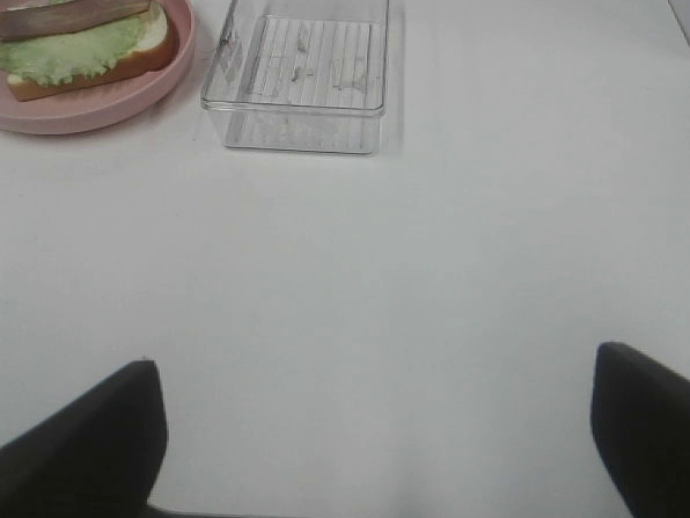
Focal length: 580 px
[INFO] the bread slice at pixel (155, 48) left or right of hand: left
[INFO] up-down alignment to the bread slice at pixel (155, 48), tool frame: up 1.9 inches
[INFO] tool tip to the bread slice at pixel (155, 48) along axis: 16.2 inches
